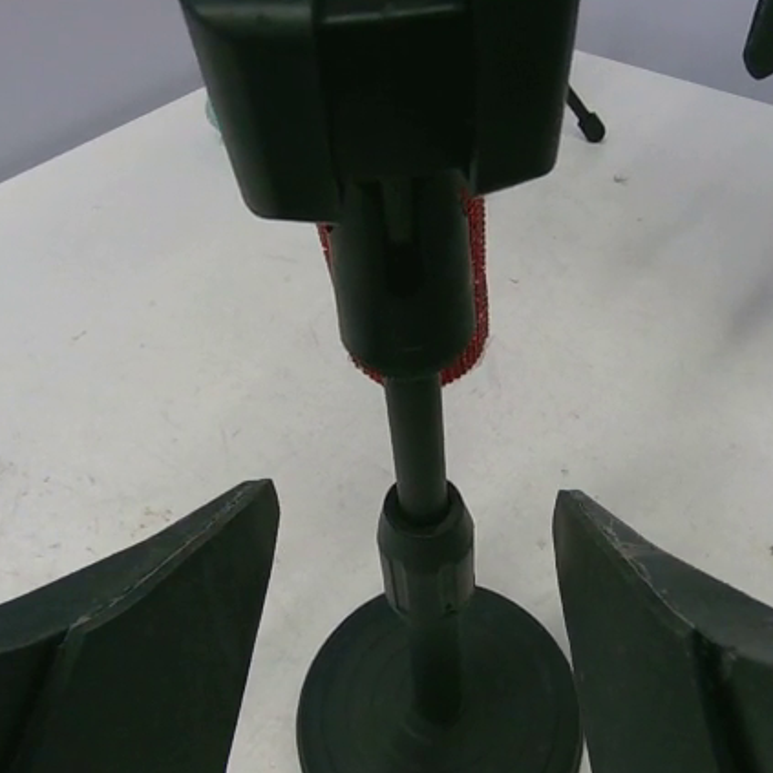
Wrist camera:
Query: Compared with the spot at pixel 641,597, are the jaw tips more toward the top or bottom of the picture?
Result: Top.
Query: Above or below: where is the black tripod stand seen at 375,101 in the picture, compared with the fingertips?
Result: Above.
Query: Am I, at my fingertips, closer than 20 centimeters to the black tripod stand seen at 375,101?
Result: Yep.
